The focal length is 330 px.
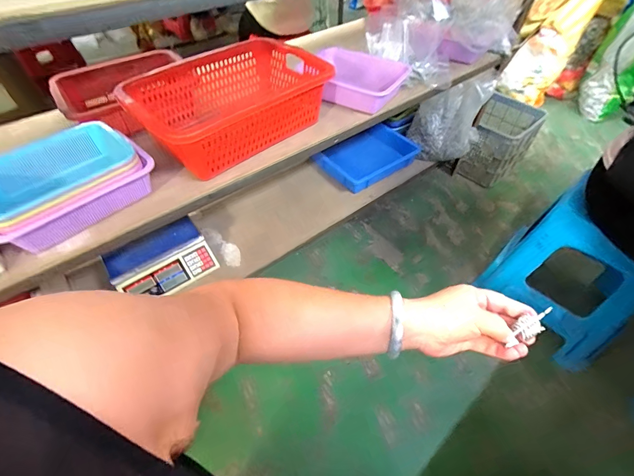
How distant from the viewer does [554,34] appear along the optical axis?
2004 millimetres

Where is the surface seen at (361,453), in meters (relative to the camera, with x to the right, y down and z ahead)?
(0.125, 0.607, 0.922)

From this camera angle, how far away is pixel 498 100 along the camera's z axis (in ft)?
5.701

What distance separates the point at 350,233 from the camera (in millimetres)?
1430

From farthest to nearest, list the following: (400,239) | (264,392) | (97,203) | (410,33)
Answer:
(400,239) > (410,33) > (264,392) > (97,203)

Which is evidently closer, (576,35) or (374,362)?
(374,362)

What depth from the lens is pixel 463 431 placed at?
101.0cm

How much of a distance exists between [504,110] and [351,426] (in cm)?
170.0

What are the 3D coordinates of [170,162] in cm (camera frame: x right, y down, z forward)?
(-36.4, -18.7, 81.4)

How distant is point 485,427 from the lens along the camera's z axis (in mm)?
998

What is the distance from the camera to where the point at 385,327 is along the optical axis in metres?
0.329

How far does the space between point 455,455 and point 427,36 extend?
1.300 meters

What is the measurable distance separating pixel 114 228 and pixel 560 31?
2.608m

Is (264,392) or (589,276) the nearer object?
(264,392)

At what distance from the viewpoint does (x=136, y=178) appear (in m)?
0.654

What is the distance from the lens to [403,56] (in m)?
1.074

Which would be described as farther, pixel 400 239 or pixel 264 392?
pixel 400 239

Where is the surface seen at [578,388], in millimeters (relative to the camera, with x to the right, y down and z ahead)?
(797, 457, 999)

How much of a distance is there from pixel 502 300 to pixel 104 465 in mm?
360

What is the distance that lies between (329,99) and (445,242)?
807 millimetres

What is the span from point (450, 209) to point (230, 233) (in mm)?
1013

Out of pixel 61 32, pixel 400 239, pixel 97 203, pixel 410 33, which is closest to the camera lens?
pixel 61 32

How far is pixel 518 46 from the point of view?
7.122 ft
